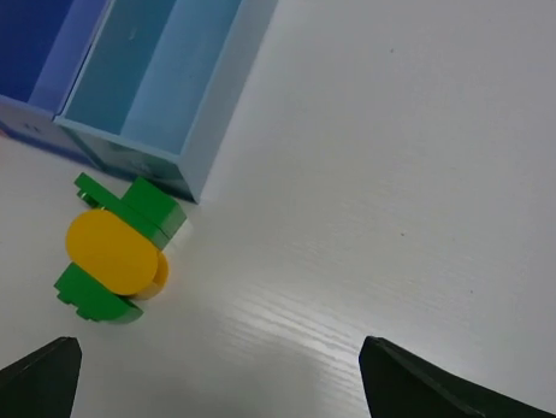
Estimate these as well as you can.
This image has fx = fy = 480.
Hey, the gripper's getting a bit close to the blue bin near (148, 111) — which way should it scoot sideways to line up?
Answer: left
Does a forward translation of 0.4 m carry the gripper's fingertips past the point level with the blue bin near (148, 111)? (yes/no)
Answer: yes
